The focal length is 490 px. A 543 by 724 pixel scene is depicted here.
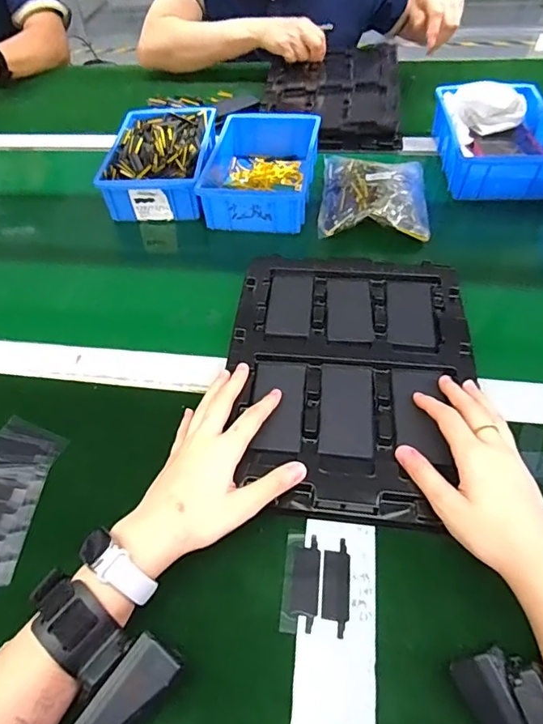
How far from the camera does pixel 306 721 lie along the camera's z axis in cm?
31.8

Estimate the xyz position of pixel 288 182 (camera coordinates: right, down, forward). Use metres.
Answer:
(0.023, -0.248, 0.658)

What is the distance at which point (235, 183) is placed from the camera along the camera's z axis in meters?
0.660

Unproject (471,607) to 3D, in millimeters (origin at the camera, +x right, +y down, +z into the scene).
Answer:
(135, 166, 349)

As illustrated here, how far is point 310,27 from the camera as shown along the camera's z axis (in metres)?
0.816

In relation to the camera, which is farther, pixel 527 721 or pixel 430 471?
pixel 430 471

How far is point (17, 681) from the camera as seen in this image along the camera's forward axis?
28.8cm

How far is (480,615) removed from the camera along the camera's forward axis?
0.345 metres

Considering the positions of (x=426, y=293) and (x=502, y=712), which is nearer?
(x=502, y=712)

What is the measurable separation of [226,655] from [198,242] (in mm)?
483

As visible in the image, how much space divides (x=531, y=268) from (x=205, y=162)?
47.1cm

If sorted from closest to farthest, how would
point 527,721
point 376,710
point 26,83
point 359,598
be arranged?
point 527,721
point 376,710
point 359,598
point 26,83

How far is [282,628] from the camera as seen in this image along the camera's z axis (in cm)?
34.7

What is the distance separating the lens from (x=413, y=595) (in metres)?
0.358

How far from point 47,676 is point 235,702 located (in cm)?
11.7

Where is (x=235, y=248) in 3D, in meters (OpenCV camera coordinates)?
(-0.049, -0.153, 0.640)

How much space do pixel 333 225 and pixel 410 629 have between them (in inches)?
16.80

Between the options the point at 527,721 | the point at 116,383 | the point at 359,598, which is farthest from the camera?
the point at 116,383

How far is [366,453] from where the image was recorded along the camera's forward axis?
39.8cm

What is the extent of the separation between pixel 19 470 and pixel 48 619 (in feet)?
0.542

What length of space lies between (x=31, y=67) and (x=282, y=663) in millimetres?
1129

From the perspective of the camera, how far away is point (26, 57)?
0.932m
